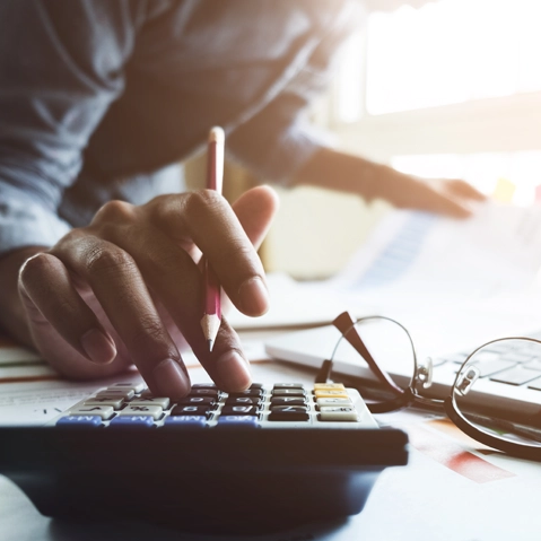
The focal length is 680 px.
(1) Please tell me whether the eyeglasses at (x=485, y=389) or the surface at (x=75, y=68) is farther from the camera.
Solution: surface at (x=75, y=68)
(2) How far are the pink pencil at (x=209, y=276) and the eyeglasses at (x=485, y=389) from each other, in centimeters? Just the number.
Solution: 13.7
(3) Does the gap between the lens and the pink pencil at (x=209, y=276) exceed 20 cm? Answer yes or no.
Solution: Yes.
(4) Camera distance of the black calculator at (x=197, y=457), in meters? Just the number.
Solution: 0.199
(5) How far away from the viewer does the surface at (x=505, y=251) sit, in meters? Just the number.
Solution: 0.620
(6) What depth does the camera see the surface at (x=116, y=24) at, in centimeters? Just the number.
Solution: 53.7
